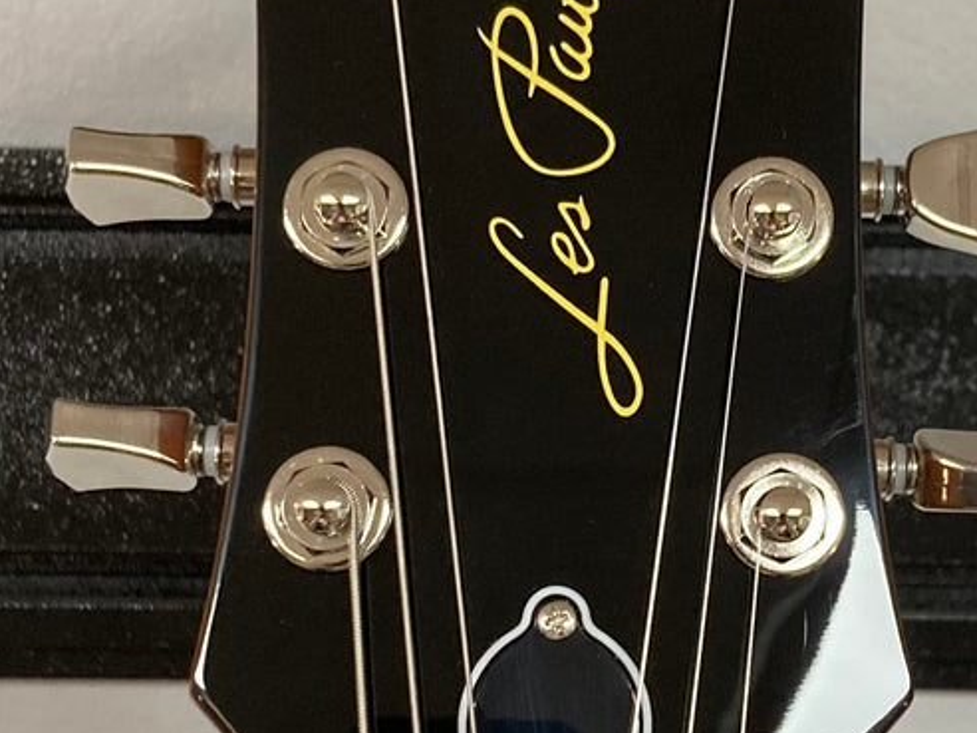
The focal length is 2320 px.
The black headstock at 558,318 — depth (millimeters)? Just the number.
268

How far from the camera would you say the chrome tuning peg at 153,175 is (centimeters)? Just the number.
26.3

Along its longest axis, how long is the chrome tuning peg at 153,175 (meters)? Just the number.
0.021

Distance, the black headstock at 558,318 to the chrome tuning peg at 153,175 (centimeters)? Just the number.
4.9

